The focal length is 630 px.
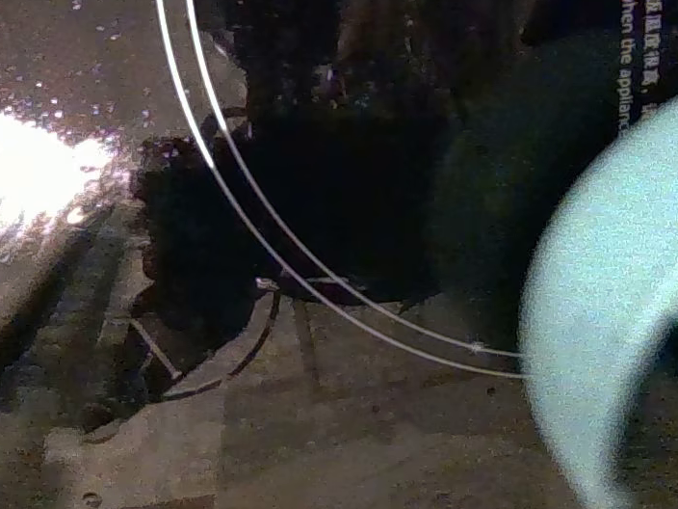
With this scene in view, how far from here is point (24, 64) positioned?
0.12 metres

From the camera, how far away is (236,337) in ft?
0.49

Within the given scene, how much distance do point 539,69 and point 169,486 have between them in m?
0.14

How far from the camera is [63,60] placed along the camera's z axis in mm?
121

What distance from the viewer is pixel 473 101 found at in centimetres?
13.5

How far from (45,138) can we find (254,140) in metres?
0.04

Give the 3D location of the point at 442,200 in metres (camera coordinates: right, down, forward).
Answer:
(0.023, -0.012, 0.142)

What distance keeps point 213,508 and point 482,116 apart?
0.12 meters

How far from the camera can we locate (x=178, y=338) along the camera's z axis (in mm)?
148

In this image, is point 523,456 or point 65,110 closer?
point 65,110

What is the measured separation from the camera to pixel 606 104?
0.14 meters

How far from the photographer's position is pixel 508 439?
0.556ft

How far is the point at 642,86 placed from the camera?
5.47 inches

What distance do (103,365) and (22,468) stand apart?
0.04 meters

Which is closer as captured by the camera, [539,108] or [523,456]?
[539,108]

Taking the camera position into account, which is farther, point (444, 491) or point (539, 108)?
point (444, 491)

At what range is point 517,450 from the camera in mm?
171

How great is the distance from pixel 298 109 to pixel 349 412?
7.8 centimetres

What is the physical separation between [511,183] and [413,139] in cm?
2.5

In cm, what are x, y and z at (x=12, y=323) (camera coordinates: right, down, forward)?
(-7.8, 1.6, 14.1)

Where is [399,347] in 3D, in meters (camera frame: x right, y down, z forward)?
(0.014, 0.023, 0.155)
